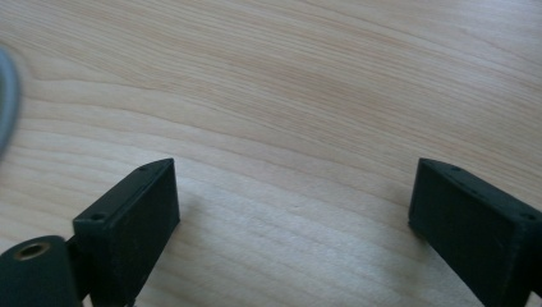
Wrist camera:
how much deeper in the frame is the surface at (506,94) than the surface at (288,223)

Roughly 26mm farther from the camera.

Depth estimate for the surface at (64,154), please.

I'd estimate 114mm.

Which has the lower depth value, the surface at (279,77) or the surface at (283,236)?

the surface at (283,236)

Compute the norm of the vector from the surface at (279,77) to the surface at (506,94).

I'd say 105mm.

